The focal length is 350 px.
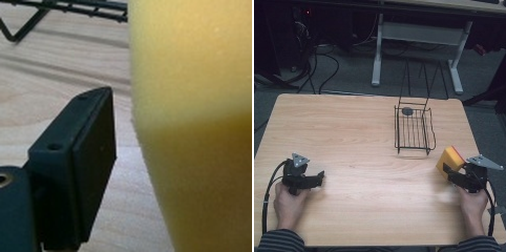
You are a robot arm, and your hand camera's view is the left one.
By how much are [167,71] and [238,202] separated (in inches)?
1.29

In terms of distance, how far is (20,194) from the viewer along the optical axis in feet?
0.223

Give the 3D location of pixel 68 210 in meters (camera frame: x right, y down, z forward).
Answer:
(-0.011, 0.017, 0.077)

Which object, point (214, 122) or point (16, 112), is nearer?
point (214, 122)

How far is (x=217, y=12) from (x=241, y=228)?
0.050 meters

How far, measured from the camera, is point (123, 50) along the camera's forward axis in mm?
222

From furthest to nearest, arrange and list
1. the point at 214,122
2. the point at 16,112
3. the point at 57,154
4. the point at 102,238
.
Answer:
1. the point at 16,112
2. the point at 102,238
3. the point at 57,154
4. the point at 214,122

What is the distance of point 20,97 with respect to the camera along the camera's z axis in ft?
0.712

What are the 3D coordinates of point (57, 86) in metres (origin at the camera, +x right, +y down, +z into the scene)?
(-0.040, -0.024, 0.215)

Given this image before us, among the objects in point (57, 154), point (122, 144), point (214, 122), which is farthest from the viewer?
point (122, 144)

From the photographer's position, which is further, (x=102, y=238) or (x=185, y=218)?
(x=102, y=238)

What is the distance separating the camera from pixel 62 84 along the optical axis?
0.215 m

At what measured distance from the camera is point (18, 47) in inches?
9.68

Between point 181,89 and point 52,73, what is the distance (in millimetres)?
181

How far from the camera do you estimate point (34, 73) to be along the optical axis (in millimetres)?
227

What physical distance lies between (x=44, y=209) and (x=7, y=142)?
13.0cm

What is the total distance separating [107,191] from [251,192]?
0.107 m

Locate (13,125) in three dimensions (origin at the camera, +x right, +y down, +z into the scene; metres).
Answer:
(-0.060, -0.001, 0.205)

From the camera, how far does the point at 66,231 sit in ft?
0.259

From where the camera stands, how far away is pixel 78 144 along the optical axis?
0.078 metres

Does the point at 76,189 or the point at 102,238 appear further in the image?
the point at 102,238

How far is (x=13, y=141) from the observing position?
19.8 cm
